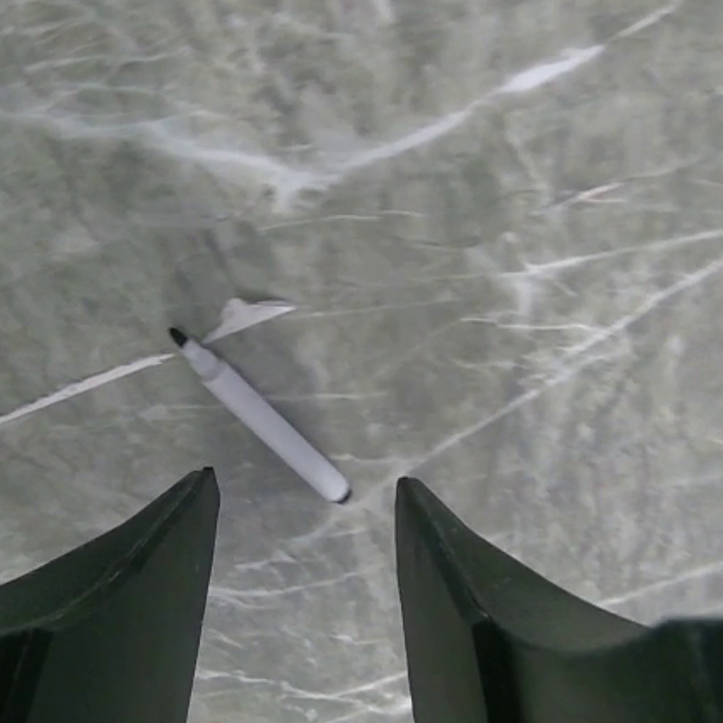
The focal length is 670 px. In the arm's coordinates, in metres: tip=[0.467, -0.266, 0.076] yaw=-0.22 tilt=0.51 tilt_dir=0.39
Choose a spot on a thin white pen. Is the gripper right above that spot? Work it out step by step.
Thin white pen: pixel (217, 373)
Where the gripper would land: (229, 365)
Gap right in the image: about -0.004 m
Gap up in the image: about -0.002 m
Image right, in the arm's axes = (cos(yaw), sin(yaw)) = (cos(-0.22), sin(-0.22)) = (0.976, -0.218)
Image up, in the arm's axes = (-sin(yaw), cos(yaw)) = (0.218, 0.976)
Move = gap right * image right + gap up * image up = -0.004 * (0.976, -0.218) + (-0.002) * (0.218, 0.976) = (-0.004, -0.001) m
New position = tip + move = (0.467, -0.266) + (-0.004, -0.001) = (0.463, -0.267) m
Distance to move = sqrt((-0.004)^2 + (-0.001)^2) = 0.004 m
Lined up (within 0.02 m)? 0.004 < 0.02, so yes
